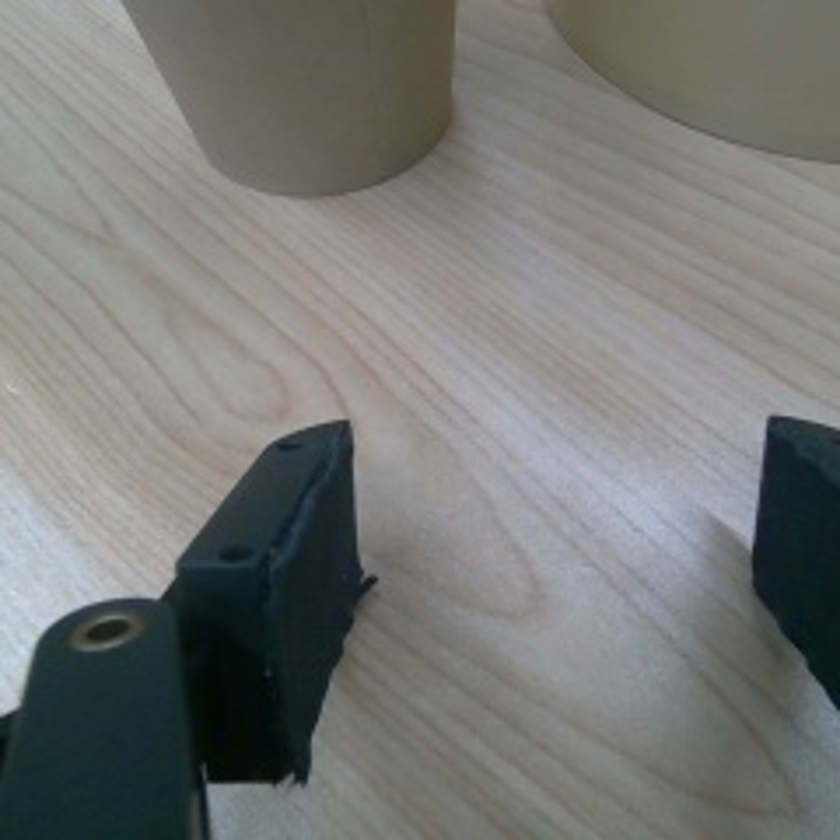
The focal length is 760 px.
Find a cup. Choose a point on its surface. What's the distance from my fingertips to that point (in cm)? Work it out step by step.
Where the fingertips would meet: at (552, 463), depth ≈ 11.2 cm
Cup: at (292, 89), depth ≈ 12.6 cm
Forward = object depth - fingertip depth = 12.6 - 11.2 = 1.4 cm
Right of the fingertips ≈ -4.2 cm
Down from the fingertips ≈ -6.1 cm
Total distance = √(forward² + right² + down²) = √(1.4² + (-4.2)² + (-6.1)²) = 7.5 cm
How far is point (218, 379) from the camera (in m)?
0.125
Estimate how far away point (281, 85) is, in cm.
12.5
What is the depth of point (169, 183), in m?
0.149
